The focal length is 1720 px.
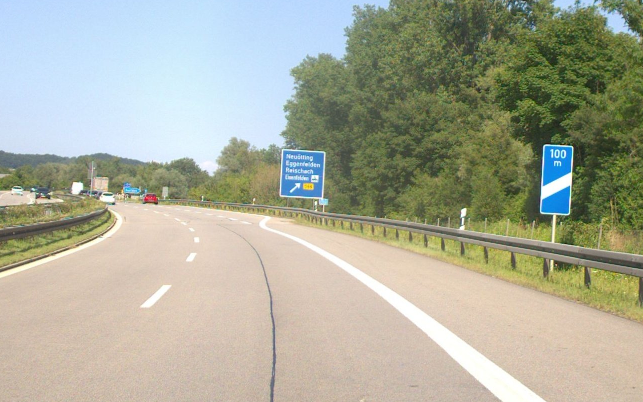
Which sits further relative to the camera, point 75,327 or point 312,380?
point 75,327

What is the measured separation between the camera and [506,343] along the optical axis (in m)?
17.8

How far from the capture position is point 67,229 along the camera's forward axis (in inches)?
2119

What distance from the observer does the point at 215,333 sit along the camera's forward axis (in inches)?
744

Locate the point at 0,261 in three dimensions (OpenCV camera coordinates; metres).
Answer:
(-6.56, 1.24, 35.11)

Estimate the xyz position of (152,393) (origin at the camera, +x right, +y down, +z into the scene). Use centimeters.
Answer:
(-130, 147, 1327)

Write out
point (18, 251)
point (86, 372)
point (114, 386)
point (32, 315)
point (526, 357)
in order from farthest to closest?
1. point (18, 251)
2. point (32, 315)
3. point (526, 357)
4. point (86, 372)
5. point (114, 386)

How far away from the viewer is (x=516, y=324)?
2018 centimetres

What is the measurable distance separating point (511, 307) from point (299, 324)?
4325 mm

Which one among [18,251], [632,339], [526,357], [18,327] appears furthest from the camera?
[18,251]

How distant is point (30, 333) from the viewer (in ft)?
61.6

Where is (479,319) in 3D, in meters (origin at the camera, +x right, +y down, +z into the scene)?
(1.95, 1.45, 21.16)

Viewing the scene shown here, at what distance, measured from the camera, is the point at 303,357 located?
1620 centimetres

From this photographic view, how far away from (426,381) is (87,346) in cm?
463

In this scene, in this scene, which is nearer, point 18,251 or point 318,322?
point 318,322

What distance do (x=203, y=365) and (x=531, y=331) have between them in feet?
16.8

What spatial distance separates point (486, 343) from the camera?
17.6 meters

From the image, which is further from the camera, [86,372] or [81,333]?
[81,333]

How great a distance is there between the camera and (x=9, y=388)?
13590 millimetres

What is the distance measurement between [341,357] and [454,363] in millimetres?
1186

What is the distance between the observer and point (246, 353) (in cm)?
1658

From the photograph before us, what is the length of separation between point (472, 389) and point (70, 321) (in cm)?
830

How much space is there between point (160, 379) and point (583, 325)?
738 centimetres
